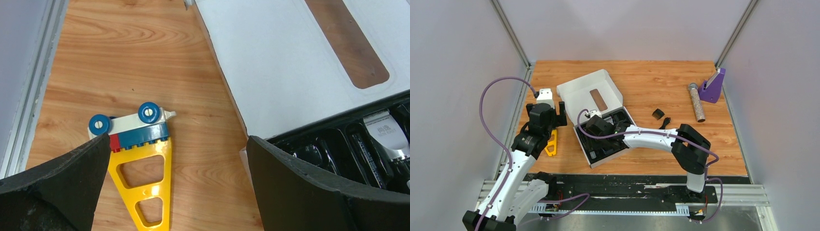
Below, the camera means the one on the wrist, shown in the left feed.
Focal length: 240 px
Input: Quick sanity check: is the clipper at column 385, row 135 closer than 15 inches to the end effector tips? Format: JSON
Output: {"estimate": true}
